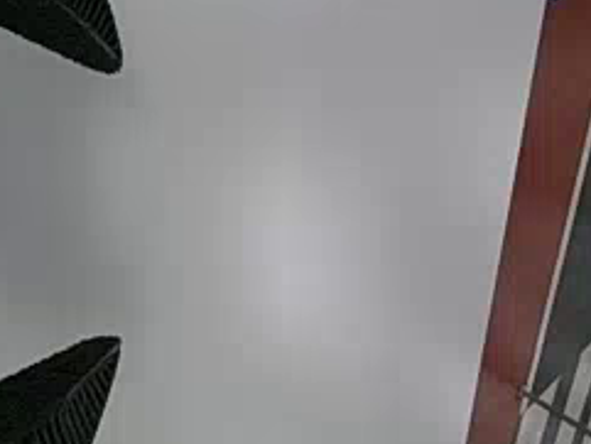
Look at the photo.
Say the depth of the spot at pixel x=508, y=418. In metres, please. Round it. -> The spot at pixel x=508, y=418 lies at roughly 3.47 m from the camera.
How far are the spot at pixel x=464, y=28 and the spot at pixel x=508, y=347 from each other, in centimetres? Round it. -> The distance of the spot at pixel x=464, y=28 from the spot at pixel x=508, y=347 is about 297 cm.
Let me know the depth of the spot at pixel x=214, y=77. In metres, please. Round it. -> From where the picture was taken, the spot at pixel x=214, y=77 is about 0.27 m away.
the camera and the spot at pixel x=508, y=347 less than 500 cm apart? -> Yes
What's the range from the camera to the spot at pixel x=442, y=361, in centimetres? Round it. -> The spot at pixel x=442, y=361 sits 57 cm from the camera.
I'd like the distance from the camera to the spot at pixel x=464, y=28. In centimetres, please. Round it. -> The depth of the spot at pixel x=464, y=28 is 39 cm.
